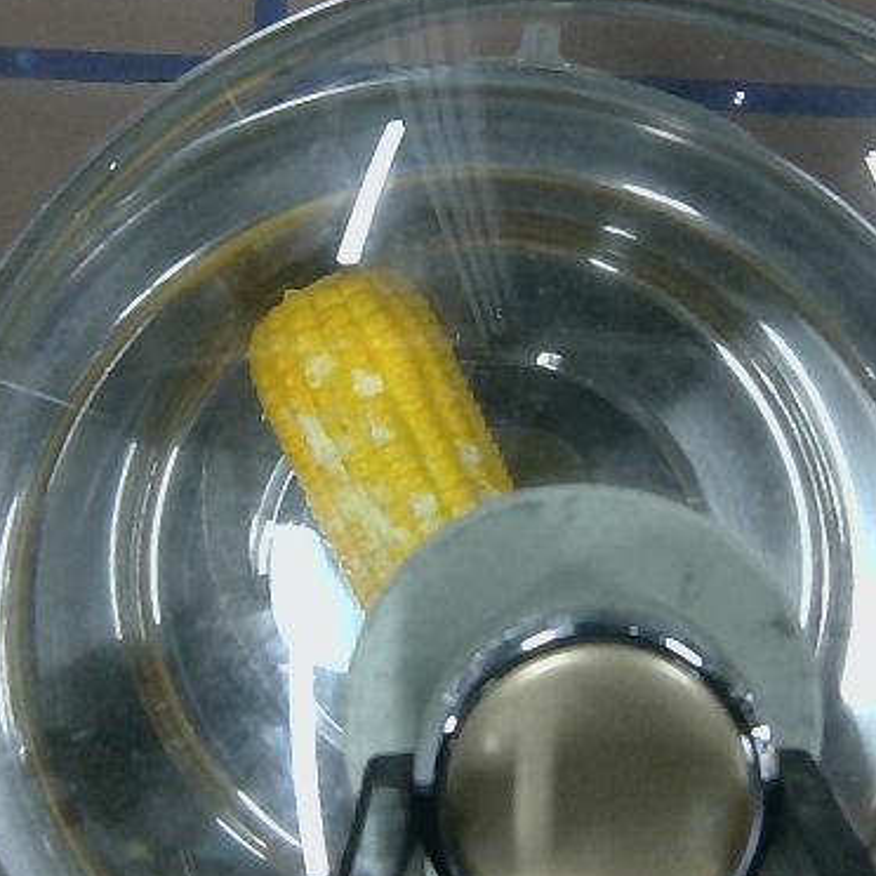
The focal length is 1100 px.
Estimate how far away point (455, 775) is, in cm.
13.2
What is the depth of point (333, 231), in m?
0.229
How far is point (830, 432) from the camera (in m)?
0.258
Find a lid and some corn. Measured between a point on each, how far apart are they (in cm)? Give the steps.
Lid: at (750, 264), depth ≈ 23.9 cm
Corn: at (373, 415), depth ≈ 25.9 cm
Offset in the image plane ≈ 9.1 cm
Depth offset = 25.9 - 23.9 = 2.0 cm
Total distance = sqrt(offset in the image plane^2 + depth offset^2) = sqrt(9.1^2 + 2.0^2) = 9.3 cm
